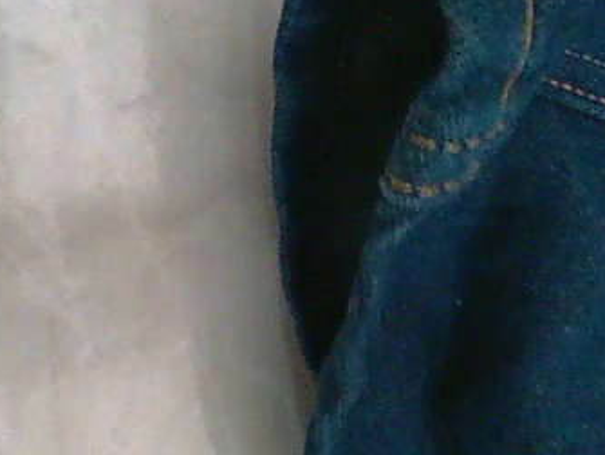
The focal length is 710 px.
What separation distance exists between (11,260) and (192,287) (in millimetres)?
32

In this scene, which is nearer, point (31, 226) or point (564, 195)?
point (31, 226)

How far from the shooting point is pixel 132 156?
116 millimetres

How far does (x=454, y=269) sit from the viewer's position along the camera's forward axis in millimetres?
140

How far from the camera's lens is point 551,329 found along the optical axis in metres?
0.142

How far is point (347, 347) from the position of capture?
0.103 metres

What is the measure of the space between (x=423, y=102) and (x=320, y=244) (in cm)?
4.7

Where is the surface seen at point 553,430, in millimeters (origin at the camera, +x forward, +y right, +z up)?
(146, 51, -41)

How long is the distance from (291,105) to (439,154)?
0.118 feet

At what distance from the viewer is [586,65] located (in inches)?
5.58

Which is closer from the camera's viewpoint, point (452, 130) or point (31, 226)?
point (452, 130)

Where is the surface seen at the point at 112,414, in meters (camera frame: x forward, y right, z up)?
(0.122, -0.034, -0.033)

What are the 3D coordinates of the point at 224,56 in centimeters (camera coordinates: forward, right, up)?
(12.0, -1.3, 2.9)

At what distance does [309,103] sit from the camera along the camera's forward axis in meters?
0.114

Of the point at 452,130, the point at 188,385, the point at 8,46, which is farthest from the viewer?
the point at 188,385

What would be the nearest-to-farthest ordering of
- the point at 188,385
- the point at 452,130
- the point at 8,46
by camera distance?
the point at 452,130 < the point at 8,46 < the point at 188,385

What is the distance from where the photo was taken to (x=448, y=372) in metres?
0.143

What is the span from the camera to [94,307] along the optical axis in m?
0.117

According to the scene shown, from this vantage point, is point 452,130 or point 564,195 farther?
point 564,195

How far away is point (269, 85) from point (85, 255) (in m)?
0.043

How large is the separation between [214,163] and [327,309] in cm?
3.3

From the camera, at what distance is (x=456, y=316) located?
0.142 metres

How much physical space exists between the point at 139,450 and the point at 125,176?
5.1 cm
